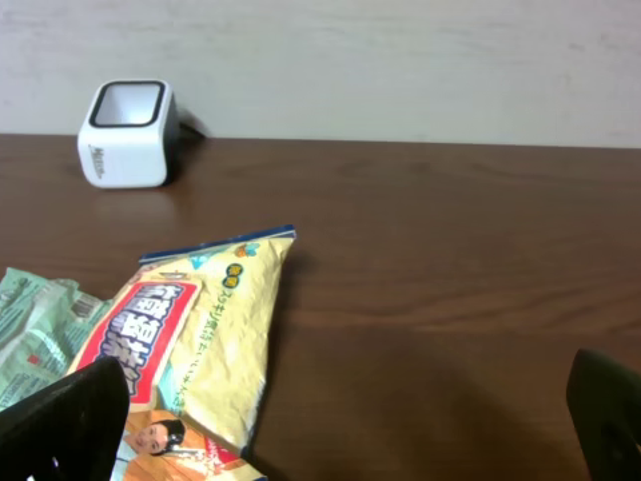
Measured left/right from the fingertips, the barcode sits 6.9 inches left.
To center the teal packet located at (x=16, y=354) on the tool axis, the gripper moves 7.1 inches left and 3.4 inches down.
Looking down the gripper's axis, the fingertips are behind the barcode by 6.9 inches.
